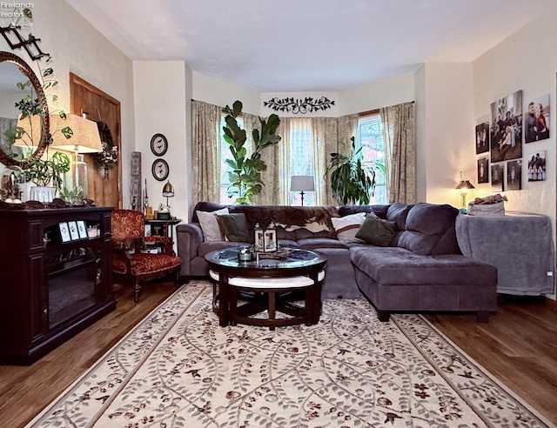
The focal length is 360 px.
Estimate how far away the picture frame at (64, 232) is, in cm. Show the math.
Edges: (62, 222), (66, 242)
Real size ≈ 15.1 cm
Apparent size = sqrt((66 - 62)^2 + (242 - 222)^2) = 20 px
Distance = focal length * real size / apparent size = 360 * 15.1 / 20 = 271.8 cm
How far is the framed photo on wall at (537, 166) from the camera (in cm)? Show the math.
Edges: (536, 152), (536, 181)
Real size ≈ 30.0 cm
Apparent size = 181 - 152 = 29 px
Distance = focal length * real size / apparent size = 360 * 30.0 / 29 = 372.4 cm
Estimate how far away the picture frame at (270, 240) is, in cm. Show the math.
Edges: (270, 228), (270, 252)
Real size ≈ 21.7 cm
Apparent size = 252 - 228 = 24 px
Distance = focal length * real size / apparent size = 360 * 21.7 / 24 = 325.5 cm
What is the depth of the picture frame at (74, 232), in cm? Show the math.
Edges: (71, 221), (75, 240)
Real size ≈ 14.9 cm
Apparent size = sqrt((75 - 71)^2 + (240 - 221)^2) = 19 px
Distance = focal length * real size / apparent size = 360 * 14.9 / 19 = 282.3 cm
